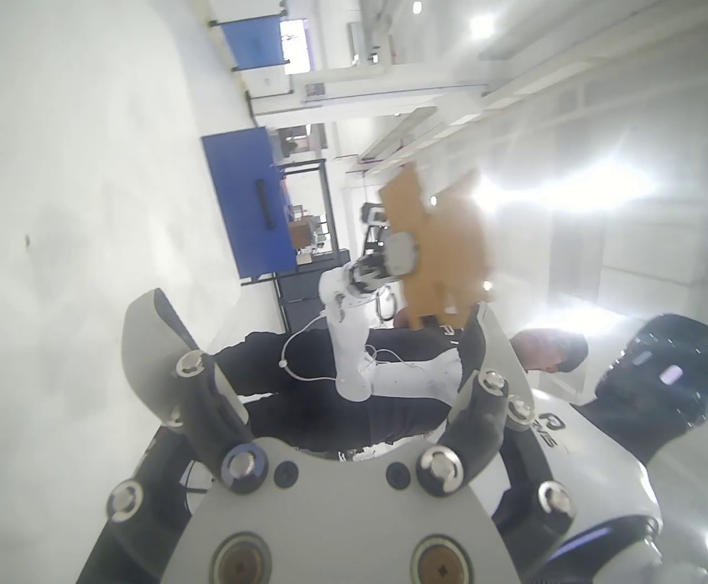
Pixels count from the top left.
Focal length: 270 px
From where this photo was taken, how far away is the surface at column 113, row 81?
Around 29.9 cm.

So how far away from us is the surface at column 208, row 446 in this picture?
The depth is 6.3 cm.

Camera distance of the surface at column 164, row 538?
5.5 cm, roughly.

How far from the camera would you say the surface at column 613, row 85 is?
Roughly 286.4 cm from the viewpoint.

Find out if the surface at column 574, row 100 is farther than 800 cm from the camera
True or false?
False.

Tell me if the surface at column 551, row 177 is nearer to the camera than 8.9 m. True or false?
True.

